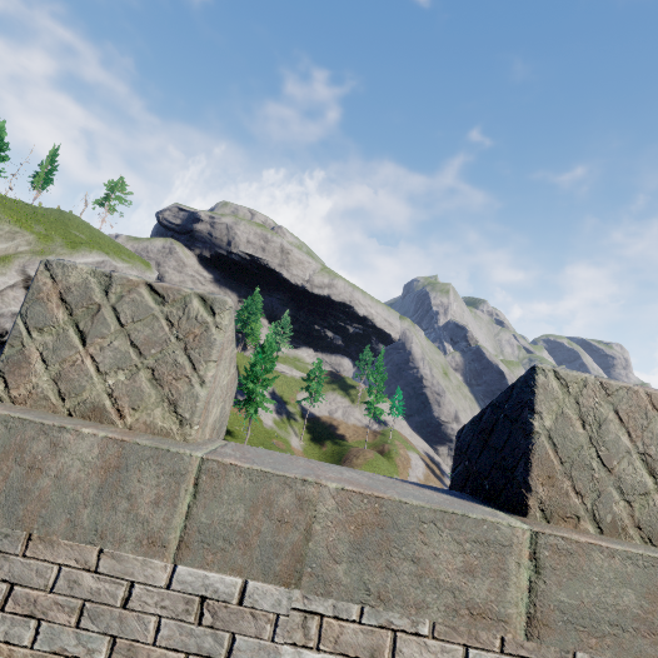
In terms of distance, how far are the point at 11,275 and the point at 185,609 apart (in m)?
38.7

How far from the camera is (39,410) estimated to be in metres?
2.50

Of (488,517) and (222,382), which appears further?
(222,382)

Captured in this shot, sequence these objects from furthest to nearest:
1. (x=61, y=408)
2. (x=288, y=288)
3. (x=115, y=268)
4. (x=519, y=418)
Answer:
1. (x=288, y=288)
2. (x=115, y=268)
3. (x=519, y=418)
4. (x=61, y=408)

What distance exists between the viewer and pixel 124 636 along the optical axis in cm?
205

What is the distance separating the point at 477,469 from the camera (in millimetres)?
3273

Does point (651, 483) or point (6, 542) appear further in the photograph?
point (651, 483)

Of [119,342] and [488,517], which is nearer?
[488,517]

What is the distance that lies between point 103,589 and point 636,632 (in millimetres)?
2760

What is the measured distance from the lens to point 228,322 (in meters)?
2.78

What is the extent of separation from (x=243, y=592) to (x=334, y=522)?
1.85 ft

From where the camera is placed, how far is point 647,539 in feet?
8.51

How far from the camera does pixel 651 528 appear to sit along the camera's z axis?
261 cm

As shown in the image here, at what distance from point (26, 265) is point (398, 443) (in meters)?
60.1

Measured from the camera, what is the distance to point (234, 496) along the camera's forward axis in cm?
220

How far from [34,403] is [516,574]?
2987 millimetres

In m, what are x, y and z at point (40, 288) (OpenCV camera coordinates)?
(-1.95, -0.28, 2.67)

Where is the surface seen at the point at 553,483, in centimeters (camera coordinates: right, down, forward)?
(141, 97, 261)

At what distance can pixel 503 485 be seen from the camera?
2.85 meters

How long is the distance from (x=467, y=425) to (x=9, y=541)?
3.24 m

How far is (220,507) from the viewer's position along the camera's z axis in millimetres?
2187

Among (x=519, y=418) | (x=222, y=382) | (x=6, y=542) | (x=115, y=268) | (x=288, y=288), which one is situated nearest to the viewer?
(x=6, y=542)

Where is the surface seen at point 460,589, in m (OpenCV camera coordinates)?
(0.69, 1.35, 2.19)
